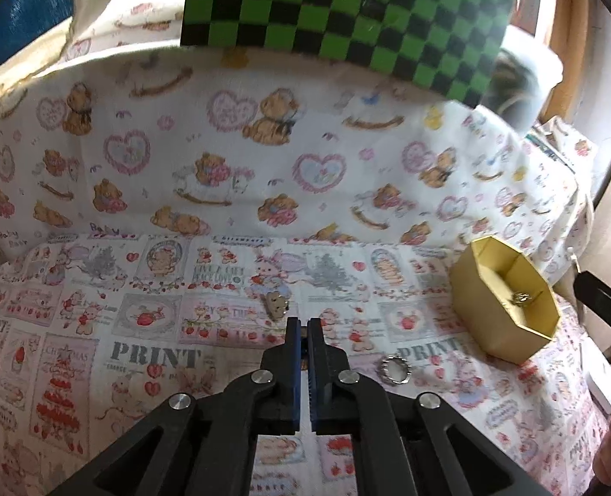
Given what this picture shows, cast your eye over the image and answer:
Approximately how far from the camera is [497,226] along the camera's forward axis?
245mm

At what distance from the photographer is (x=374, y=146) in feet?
0.541

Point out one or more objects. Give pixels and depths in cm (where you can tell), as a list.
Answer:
- small silver charm (275, 305): 16.2 cm
- toothed silver ring (395, 370)
- gold box (497, 313): 15.2 cm
- printed cloth (87, 313): 12.0 cm

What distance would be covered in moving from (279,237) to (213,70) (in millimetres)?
133

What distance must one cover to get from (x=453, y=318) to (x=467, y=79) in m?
0.176

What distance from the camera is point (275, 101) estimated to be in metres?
0.133

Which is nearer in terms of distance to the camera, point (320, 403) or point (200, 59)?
point (320, 403)

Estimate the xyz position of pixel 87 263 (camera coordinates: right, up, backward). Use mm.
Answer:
(-165, -10, -149)

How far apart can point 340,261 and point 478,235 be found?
0.583ft

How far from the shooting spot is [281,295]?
0.170 m

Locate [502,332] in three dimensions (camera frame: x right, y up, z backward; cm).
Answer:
(14.8, -6.1, -14.8)

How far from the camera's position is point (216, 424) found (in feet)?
0.173

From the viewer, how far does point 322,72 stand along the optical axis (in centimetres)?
12.4

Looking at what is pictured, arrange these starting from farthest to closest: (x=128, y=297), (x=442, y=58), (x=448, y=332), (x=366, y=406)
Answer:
(x=448, y=332)
(x=128, y=297)
(x=442, y=58)
(x=366, y=406)

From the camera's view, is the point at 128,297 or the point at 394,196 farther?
the point at 394,196

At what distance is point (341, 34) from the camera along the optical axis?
3.67 inches

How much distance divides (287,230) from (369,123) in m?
0.101

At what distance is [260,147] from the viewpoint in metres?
0.154
